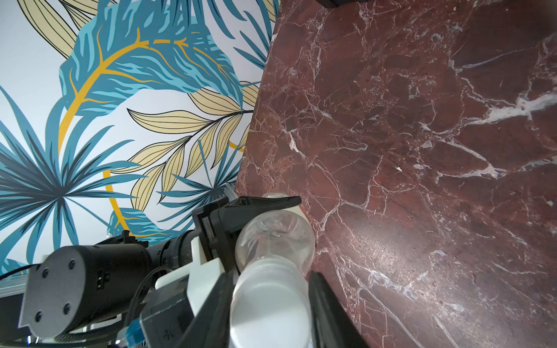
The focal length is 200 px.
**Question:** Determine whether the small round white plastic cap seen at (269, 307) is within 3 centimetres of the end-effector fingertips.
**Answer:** Yes

